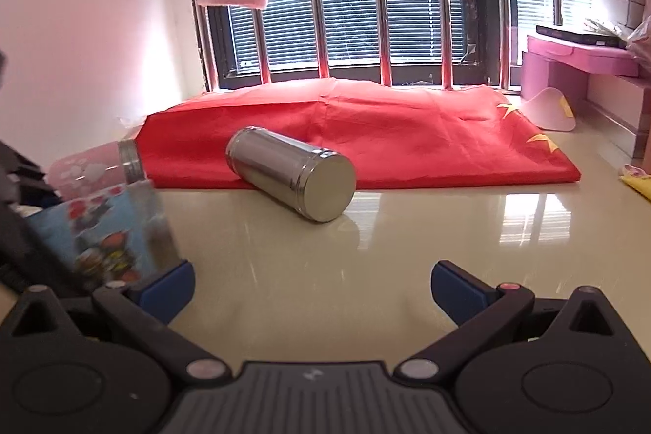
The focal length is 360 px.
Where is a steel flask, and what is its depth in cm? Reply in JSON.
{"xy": [294, 175], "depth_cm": 32.0}
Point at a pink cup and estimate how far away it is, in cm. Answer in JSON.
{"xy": [94, 167], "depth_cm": 33.7}
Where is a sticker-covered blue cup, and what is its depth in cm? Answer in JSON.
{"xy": [118, 234], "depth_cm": 19.8}
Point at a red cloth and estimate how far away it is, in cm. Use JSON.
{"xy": [411, 137], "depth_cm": 47.2}
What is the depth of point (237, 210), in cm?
36.9
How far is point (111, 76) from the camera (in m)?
0.645
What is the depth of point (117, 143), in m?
0.360
